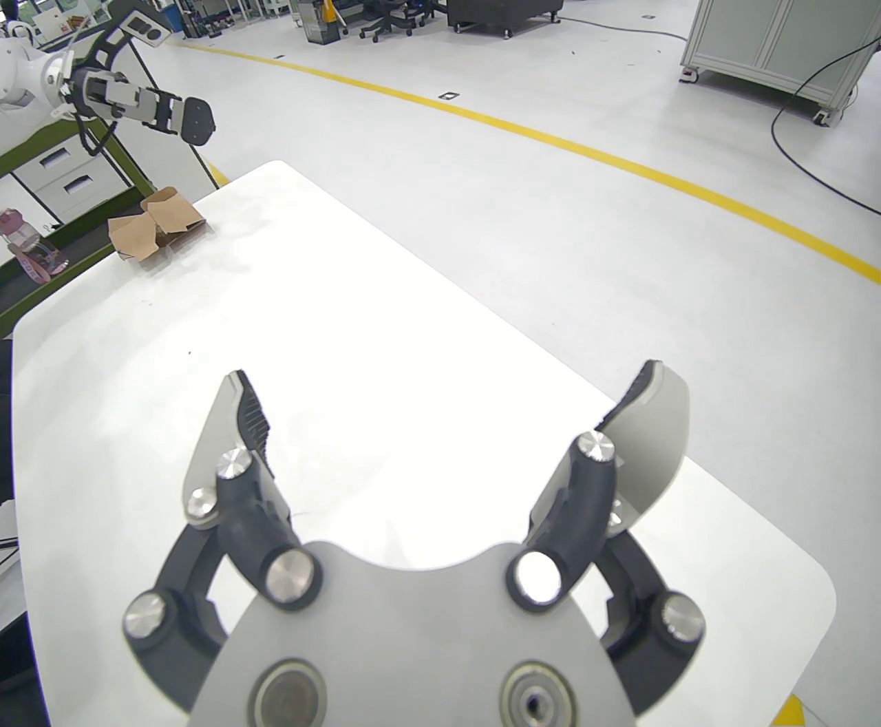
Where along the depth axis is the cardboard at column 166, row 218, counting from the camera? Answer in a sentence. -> The camera sees the cardboard at column 166, row 218 at a depth of 54.8 cm.
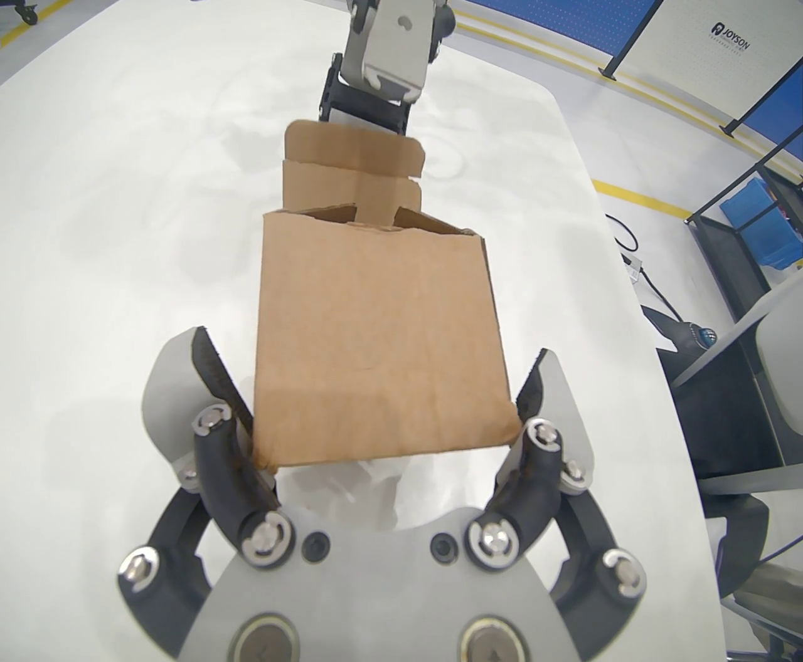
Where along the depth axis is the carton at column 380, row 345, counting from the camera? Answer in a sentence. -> The camera sees the carton at column 380, row 345 at a depth of 9.4 cm.
